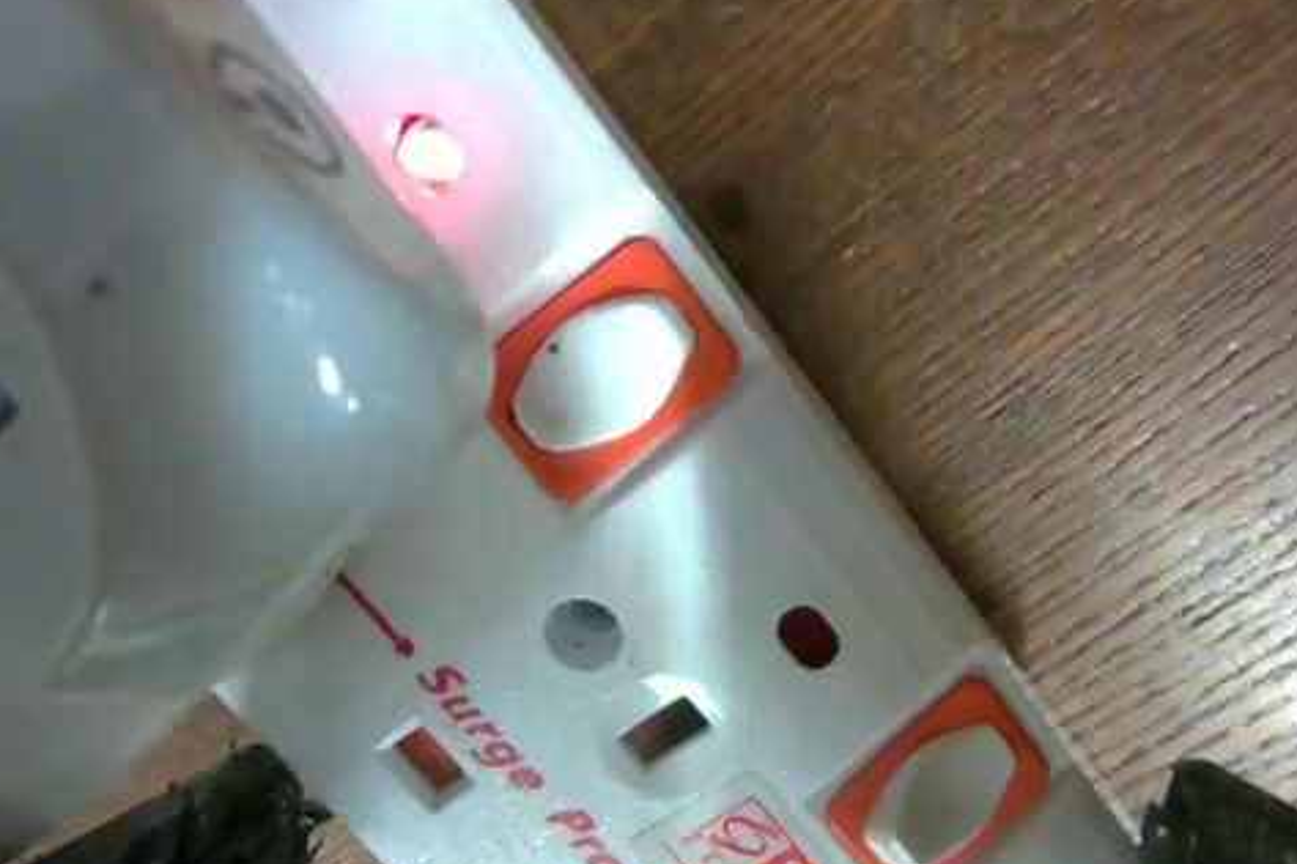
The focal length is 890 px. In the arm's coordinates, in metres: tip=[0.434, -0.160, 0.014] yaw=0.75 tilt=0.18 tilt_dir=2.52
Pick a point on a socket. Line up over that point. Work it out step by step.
Socket: at (664, 670)
Spot straight below the gripper: (733, 798)
Error right in the image: about -0.007 m
Error up in the image: about 0.017 m
Image right, in the arm's axes = (cos(yaw), sin(yaw)) = (cos(0.75), sin(0.75)) = (0.732, 0.682)
Image up, in the arm's axes = (-sin(yaw), cos(yaw)) = (-0.682, 0.732)
Move = error right * image right + error up * image up = -0.007 * (0.732, 0.682) + 0.017 * (-0.682, 0.732) = (-0.017, 0.008) m
Goal = tip + move = (0.434, -0.160) + (-0.017, 0.008) = (0.417, -0.152) m
Distance to move = sqrt((-0.017)^2 + 0.008^2) = 0.019 m
Lined up before the move (within 0.02 m)? 0.019 < 0.02, so yes
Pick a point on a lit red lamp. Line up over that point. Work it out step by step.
Lit red lamp: at (429, 152)
Spot straight below the gripper: (733, 798)
Error right in the image: about -0.026 m
Error up in the image: about 0.065 m
Image right, in the arm's axes = (cos(yaw), sin(yaw)) = (cos(0.75), sin(0.75)) = (0.732, 0.682)
Image up, in the arm's axes = (-sin(yaw), cos(yaw)) = (-0.682, 0.732)
Move = error right * image right + error up * image up = -0.026 * (0.732, 0.682) + 0.065 * (-0.682, 0.732) = (-0.063, 0.030) m
Goal = tip + move = (0.434, -0.160) + (-0.063, 0.030) = (0.371, -0.130) m
Distance to move = sqrt((-0.063)^2 + 0.030^2) = 0.070 m
Lined up before the move (within 0.02 m)? 0.070 >= 0.02, so no
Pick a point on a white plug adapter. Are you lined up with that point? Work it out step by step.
White plug adapter: at (89, 393)
Spot straight below the gripper: (733, 798)
Error right in the image: about -0.031 m
Error up in the image: about 0.050 m
Image right, in the arm's axes = (cos(yaw), sin(yaw)) = (cos(0.75), sin(0.75)) = (0.732, 0.682)
Image up, in the arm's axes = (-sin(yaw), cos(yaw)) = (-0.682, 0.732)
Move = error right * image right + error up * image up = -0.031 * (0.732, 0.682) + 0.050 * (-0.682, 0.732) = (-0.057, 0.015) m
Goal = tip + move = (0.434, -0.160) + (-0.057, 0.015) = (0.377, -0.145) m
Distance to move = sqrt((-0.057)^2 + 0.015^2) = 0.059 m
Lined up (within 0.02 m)? 0.059 >= 0.02, so no
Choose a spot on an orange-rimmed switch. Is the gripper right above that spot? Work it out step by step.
Orange-rimmed switch: at (601, 368)
Spot straight below the gripper: (733, 798)
Error right in the image: about -0.012 m
Error up in the image: about 0.046 m
Image right, in the arm's axes = (cos(yaw), sin(yaw)) = (cos(0.75), sin(0.75)) = (0.732, 0.682)
Image up, in the arm's axes = (-sin(yaw), cos(yaw)) = (-0.682, 0.732)
Move = error right * image right + error up * image up = -0.012 * (0.732, 0.682) + 0.046 * (-0.682, 0.732) = (-0.040, 0.025) m
Goal = tip + move = (0.434, -0.160) + (-0.040, 0.025) = (0.394, -0.135) m
Distance to move = sqrt((-0.040)^2 + 0.025^2) = 0.047 m
Lined up (within 0.02 m)? 0.047 >= 0.02, so no
